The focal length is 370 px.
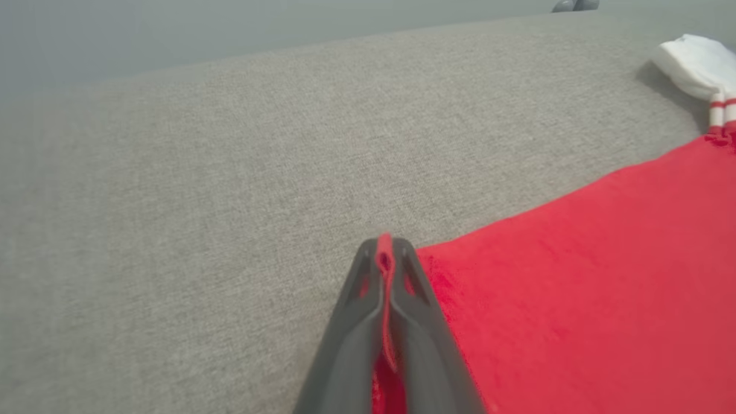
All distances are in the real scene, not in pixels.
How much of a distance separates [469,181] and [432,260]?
54mm

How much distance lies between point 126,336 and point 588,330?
0.153m

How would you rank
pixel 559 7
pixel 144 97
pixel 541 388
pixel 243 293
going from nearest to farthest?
pixel 541 388 → pixel 243 293 → pixel 144 97 → pixel 559 7

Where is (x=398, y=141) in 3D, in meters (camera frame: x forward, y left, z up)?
(0.186, -0.015, 0.033)

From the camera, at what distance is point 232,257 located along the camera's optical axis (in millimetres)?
142

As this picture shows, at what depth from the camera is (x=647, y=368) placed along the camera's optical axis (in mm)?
112

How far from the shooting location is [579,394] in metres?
0.108

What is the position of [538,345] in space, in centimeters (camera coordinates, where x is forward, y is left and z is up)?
(11.7, -5.6, -4.5)

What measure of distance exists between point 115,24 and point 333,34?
24.3 cm

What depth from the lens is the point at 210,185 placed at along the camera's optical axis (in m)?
0.165

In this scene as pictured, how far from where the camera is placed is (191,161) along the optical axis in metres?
0.174

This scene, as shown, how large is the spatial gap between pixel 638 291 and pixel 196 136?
204mm

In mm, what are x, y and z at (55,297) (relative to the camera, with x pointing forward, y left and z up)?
(132, 109, -32)

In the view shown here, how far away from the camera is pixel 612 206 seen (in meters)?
0.152

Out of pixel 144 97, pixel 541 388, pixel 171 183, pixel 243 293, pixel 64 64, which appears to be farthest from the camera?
pixel 64 64

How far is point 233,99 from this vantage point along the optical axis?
20.8cm

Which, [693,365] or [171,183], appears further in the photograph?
[171,183]

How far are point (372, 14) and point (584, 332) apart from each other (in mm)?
482

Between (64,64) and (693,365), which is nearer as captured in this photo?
(693,365)

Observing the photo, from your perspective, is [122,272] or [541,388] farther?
[122,272]

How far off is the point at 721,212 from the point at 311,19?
456mm

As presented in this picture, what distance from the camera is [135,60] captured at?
16.74 inches

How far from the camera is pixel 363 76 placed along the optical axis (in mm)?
229
